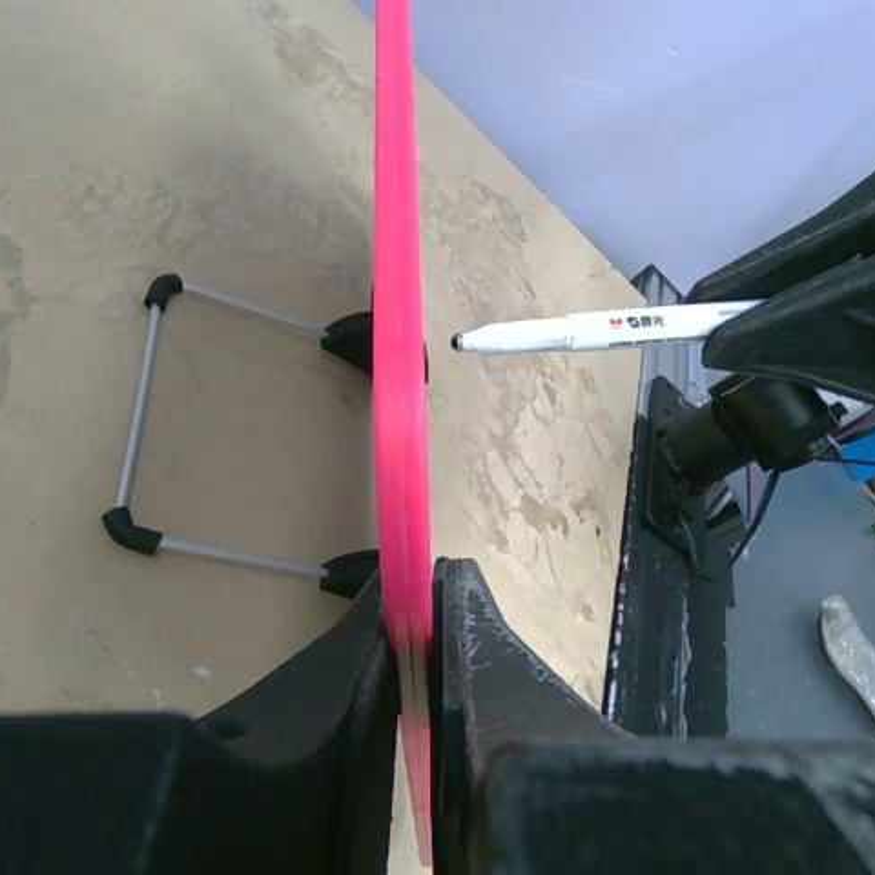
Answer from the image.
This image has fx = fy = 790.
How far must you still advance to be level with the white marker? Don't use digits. seventy-six millimetres
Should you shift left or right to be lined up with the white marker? right
